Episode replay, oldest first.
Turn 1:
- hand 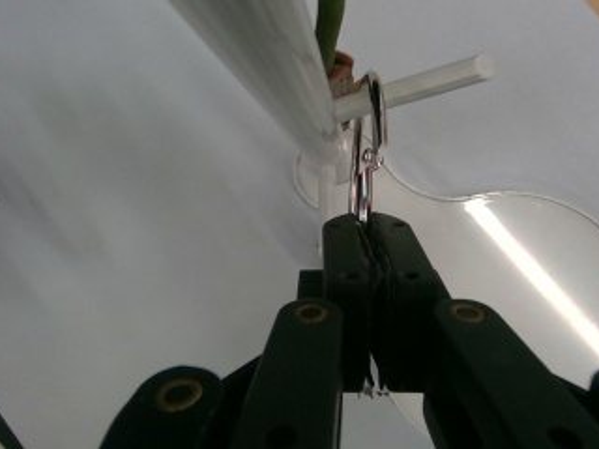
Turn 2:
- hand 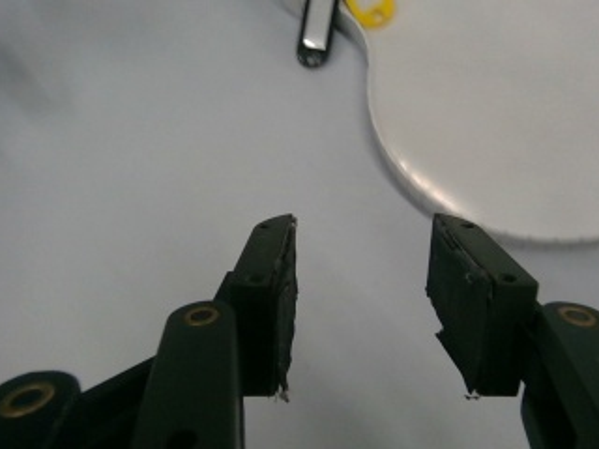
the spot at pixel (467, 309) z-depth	8 cm
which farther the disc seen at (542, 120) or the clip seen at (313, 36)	the clip
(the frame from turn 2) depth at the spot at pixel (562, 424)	6 cm
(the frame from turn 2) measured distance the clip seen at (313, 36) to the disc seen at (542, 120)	13 cm
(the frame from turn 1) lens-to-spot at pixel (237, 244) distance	29 cm
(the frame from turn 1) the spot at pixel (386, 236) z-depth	10 cm
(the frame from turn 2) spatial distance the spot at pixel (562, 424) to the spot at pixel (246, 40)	26 cm
